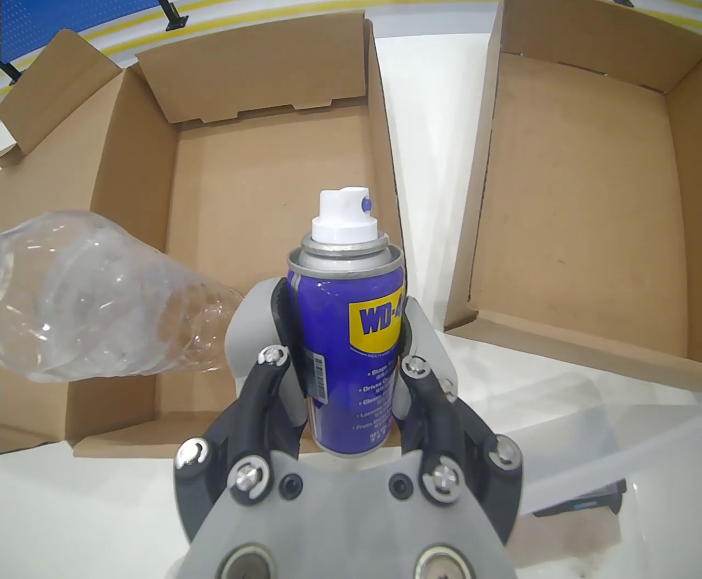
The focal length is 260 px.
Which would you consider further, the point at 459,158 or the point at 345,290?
the point at 459,158

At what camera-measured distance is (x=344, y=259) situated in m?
0.094

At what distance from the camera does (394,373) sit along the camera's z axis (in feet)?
0.393

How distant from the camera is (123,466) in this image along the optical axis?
0.203 metres

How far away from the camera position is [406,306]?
0.124 m

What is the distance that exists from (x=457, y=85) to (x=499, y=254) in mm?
187

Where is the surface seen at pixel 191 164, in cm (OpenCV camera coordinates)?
(-15.6, -13.8, 25.6)

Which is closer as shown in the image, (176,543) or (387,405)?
(387,405)

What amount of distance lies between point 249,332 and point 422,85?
1.002 feet

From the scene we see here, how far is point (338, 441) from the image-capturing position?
123 mm

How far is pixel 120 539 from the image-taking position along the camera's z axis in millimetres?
191

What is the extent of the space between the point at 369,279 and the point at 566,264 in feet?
0.687

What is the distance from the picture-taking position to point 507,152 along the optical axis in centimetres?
23.4

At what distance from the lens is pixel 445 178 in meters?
0.236

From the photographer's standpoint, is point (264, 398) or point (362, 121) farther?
point (362, 121)

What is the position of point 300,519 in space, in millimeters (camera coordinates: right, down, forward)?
(-10, 46, 53)

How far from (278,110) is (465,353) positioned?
291 mm

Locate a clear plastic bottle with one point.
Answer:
(94, 296)
